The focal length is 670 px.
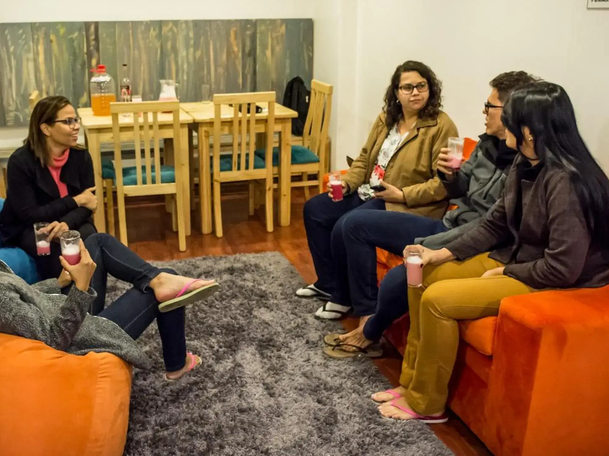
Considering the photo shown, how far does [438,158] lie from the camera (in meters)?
2.98

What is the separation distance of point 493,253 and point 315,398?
2.76 ft

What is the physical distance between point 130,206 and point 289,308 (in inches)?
89.6

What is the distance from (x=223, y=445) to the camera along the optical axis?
2.25 metres

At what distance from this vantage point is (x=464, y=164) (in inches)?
112

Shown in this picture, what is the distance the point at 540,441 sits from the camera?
210cm

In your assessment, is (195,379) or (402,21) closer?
(195,379)

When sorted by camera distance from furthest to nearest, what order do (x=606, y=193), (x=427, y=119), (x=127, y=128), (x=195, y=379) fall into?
(x=127, y=128), (x=427, y=119), (x=195, y=379), (x=606, y=193)

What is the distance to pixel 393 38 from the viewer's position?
473 centimetres

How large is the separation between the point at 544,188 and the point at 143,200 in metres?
3.64

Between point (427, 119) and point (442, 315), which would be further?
point (427, 119)

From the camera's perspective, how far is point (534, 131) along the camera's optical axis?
7.12 ft

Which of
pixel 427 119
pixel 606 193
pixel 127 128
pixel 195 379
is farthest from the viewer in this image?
pixel 127 128

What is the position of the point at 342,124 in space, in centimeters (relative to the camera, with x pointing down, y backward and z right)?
(-84, -547, 30)

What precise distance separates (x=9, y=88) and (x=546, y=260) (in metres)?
4.28

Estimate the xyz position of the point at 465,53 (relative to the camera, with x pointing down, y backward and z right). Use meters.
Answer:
(-1.00, -3.88, 0.91)

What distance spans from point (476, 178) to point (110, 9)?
3.60 metres

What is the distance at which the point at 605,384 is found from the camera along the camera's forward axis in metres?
2.11

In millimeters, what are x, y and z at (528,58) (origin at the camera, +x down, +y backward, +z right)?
(-823, -3333, 1081)

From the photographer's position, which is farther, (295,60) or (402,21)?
(295,60)

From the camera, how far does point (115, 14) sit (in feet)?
16.9

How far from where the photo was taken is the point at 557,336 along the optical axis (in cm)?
201

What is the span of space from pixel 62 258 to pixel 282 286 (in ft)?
5.35
